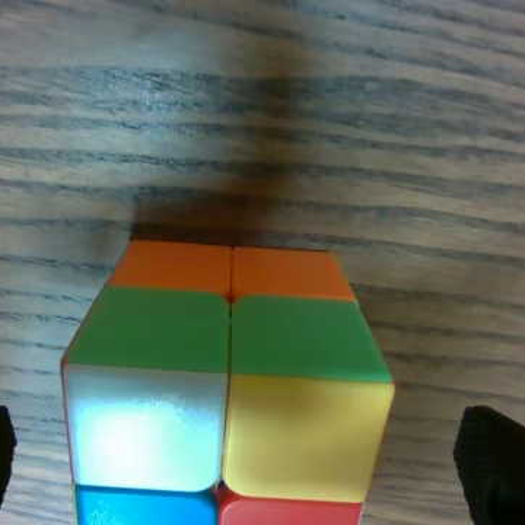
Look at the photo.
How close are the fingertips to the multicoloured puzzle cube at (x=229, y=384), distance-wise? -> 30 millimeters
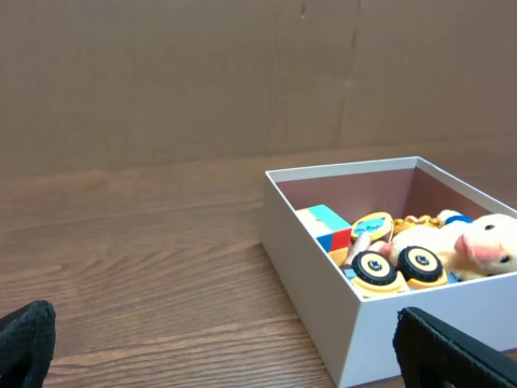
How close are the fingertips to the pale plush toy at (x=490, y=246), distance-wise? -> 269 millimeters
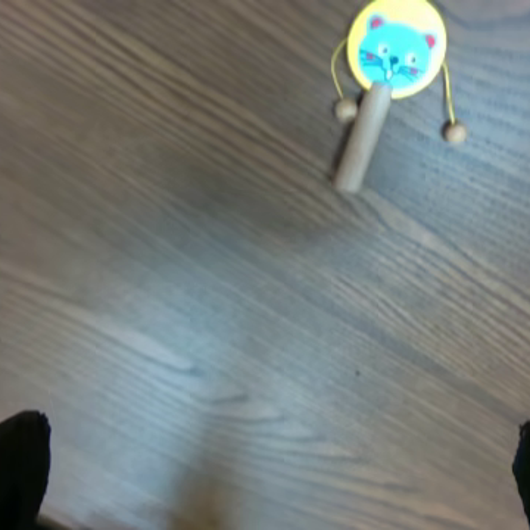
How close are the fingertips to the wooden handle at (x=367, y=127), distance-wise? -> 192 millimeters
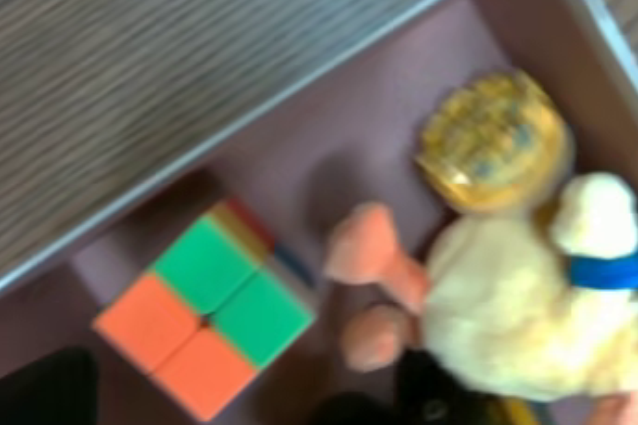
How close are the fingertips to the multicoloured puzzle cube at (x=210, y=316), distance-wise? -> 111 millimeters
